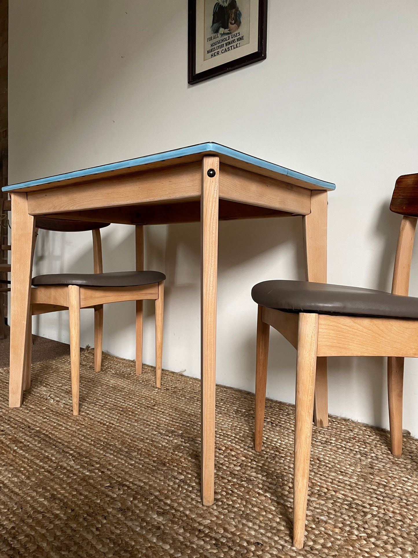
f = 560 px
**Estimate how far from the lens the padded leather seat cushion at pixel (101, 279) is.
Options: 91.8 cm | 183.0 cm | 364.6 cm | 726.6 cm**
183.0 cm

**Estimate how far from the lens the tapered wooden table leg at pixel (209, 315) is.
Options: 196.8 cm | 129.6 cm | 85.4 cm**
129.6 cm

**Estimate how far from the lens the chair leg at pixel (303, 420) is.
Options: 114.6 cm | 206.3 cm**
114.6 cm

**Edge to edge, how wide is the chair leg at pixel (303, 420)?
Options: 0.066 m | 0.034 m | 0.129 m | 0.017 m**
0.034 m

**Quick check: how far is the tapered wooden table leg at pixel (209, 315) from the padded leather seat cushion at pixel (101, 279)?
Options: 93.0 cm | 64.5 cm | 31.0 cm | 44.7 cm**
64.5 cm

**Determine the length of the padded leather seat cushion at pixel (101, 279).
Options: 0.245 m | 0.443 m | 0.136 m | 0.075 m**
0.443 m

